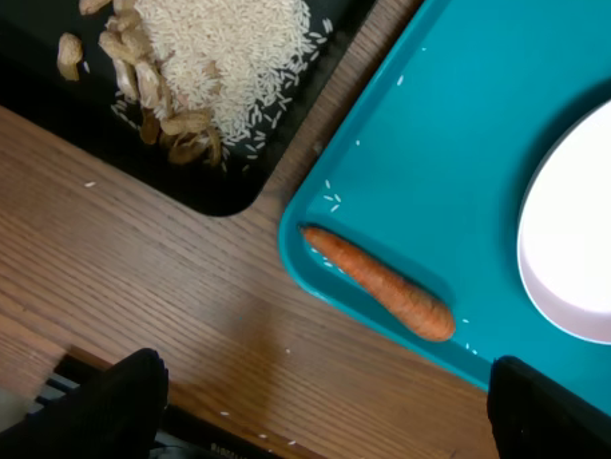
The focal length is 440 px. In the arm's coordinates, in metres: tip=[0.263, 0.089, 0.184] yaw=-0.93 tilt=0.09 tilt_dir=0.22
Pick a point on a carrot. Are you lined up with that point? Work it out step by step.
Carrot: at (415, 307)
Where the gripper would land: (317, 166)
Offset right in the image ≈ 0.065 m
Offset up in the image ≈ -0.092 m
Image right, in the arm's axes = (cos(yaw), sin(yaw)) = (cos(-0.93), sin(-0.93)) = (0.598, -0.802)
Image up, in the arm's axes = (-sin(yaw), cos(yaw)) = (0.802, 0.598)
Move = offset right × image right + offset up × image up = 0.065 × (0.598, -0.802) + (-0.092) × (0.802, 0.598) = (-0.035, -0.107) m
Target = tip + move = (0.263, 0.089) + (-0.035, -0.107) = (0.228, -0.018) m
Distance to move = √((-0.035)² + (-0.107)²) = 0.113 m
Lined up (within 0.02 m)? 0.113 ≥ 0.02, so no
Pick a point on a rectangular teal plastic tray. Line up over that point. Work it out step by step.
Rectangular teal plastic tray: at (522, 48)
Where the gripper would land: (317, 166)
Offset right in the image ≈ 0.118 m
Offset up in the image ≈ 0.069 m
Image right, in the arm's axes = (cos(yaw), sin(yaw)) = (cos(-0.93), sin(-0.93)) = (0.598, -0.802)
Image up, in the arm's axes = (-sin(yaw), cos(yaw)) = (0.802, 0.598)
Move = offset right × image right + offset up × image up = 0.118 × (0.598, -0.802) + 0.069 × (0.802, 0.598) = (0.126, -0.053) m
Target = tip + move = (0.263, 0.089) + (0.126, -0.053) = (0.389, 0.036) m
Distance to move = √(0.126² + (-0.053)²) = 0.137 m
Lined up to begin with (within 0.02 m)? 0.137 ≥ 0.02, so no
